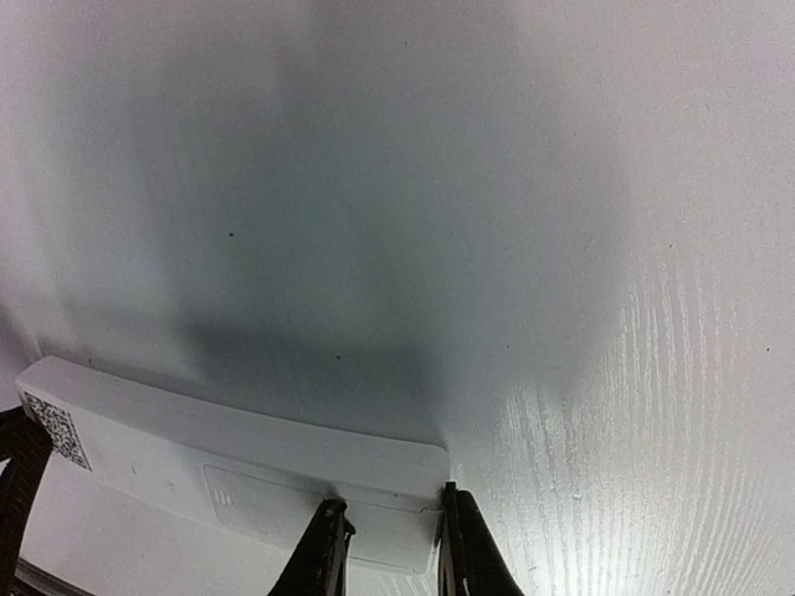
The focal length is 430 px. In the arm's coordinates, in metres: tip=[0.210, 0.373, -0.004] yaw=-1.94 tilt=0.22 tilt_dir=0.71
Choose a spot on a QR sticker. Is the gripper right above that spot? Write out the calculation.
QR sticker: at (51, 416)
Spot straight below the gripper: (386, 516)
Offset right in the image ≈ -0.105 m
Offset up in the image ≈ 0.013 m
Image right, in the arm's axes = (cos(yaw), sin(yaw)) = (cos(-1.94), sin(-1.94)) = (-0.361, -0.933)
Image up, in the arm's axes = (-sin(yaw), cos(yaw)) = (0.933, -0.361)
Move = offset right * image right + offset up * image up = -0.105 * (-0.361, -0.933) + 0.013 * (0.933, -0.361) = (0.050, 0.093) m
Target = tip + move = (0.210, 0.373) + (0.050, 0.093) = (0.260, 0.466) m
Distance to move = sqrt(0.050^2 + 0.093^2) = 0.106 m
Lined up (within 0.02 m)? 0.106 >= 0.02, so no
